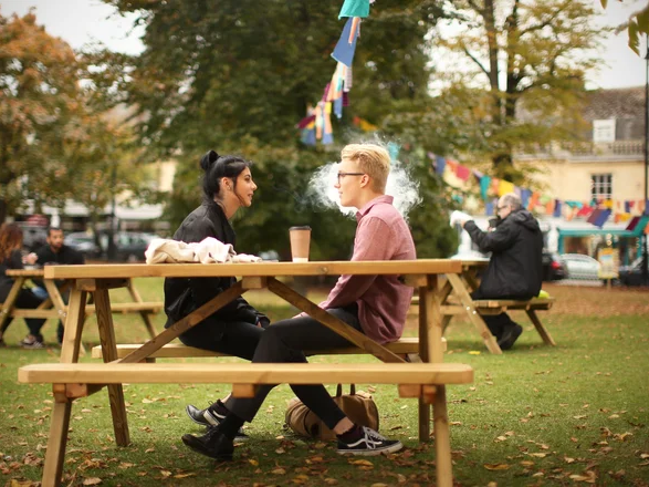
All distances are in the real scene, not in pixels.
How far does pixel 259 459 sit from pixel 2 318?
6.42 m

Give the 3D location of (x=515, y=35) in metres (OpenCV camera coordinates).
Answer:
(4.59, -4.97, 19.47)

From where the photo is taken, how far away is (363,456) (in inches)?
164

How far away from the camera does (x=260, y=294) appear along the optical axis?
20605 millimetres

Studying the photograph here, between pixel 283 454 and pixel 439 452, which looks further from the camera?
pixel 283 454

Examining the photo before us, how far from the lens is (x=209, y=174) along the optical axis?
4535 mm

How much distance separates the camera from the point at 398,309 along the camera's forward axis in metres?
4.11

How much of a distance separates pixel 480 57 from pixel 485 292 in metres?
13.6

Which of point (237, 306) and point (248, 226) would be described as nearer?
point (237, 306)

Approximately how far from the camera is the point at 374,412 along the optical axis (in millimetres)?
4563

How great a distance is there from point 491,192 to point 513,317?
13.7 feet

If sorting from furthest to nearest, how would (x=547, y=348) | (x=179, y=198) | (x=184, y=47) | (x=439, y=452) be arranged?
1. (x=179, y=198)
2. (x=184, y=47)
3. (x=547, y=348)
4. (x=439, y=452)

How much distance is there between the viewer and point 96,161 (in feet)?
91.7

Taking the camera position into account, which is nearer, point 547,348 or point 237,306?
point 237,306

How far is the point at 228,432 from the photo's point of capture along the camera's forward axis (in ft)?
13.1

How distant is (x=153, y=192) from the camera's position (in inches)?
673

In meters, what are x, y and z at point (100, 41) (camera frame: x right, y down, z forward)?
(-4.07, -3.66, 14.64)

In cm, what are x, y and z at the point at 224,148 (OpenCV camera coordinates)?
(-159, -151, 1287)

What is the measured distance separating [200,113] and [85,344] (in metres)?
5.30

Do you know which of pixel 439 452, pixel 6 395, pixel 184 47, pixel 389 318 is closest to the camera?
pixel 439 452

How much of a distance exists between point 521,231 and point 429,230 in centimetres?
1136

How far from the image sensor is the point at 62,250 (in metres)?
10.1

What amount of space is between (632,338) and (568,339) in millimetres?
789
